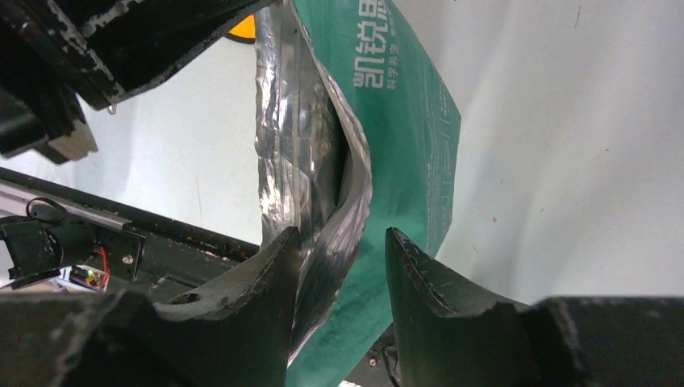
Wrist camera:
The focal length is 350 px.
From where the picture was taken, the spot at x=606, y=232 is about 429 millimeters away.
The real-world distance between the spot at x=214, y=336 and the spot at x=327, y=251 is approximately 82 millimeters.
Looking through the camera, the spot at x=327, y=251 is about 133 millimeters away.
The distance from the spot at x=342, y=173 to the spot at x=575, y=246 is 418 millimeters.
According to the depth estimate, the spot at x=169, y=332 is 42 millimeters from the camera.
